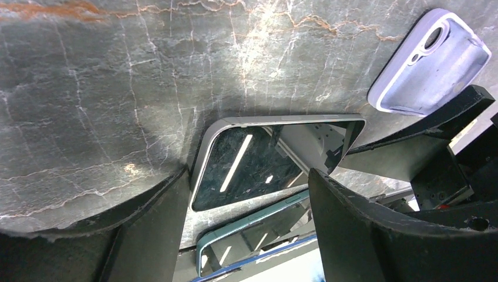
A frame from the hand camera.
the lilac case at <433, 67>/the phone at <272, 228> closer to jaws: the phone
